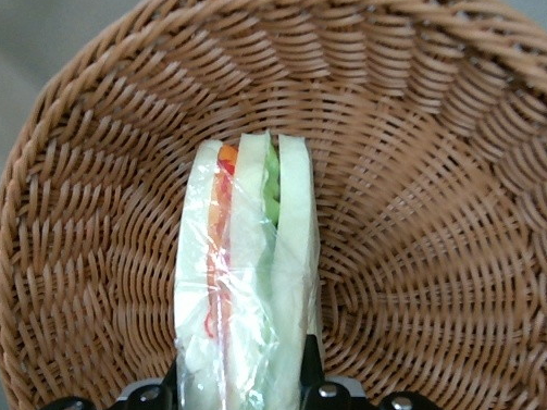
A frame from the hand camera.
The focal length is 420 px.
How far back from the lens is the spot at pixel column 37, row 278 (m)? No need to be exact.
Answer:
0.21 m
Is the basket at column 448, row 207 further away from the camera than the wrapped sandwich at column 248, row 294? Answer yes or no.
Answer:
Yes
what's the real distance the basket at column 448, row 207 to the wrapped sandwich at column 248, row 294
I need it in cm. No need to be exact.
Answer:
11 cm
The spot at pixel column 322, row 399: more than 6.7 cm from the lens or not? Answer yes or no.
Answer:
Yes
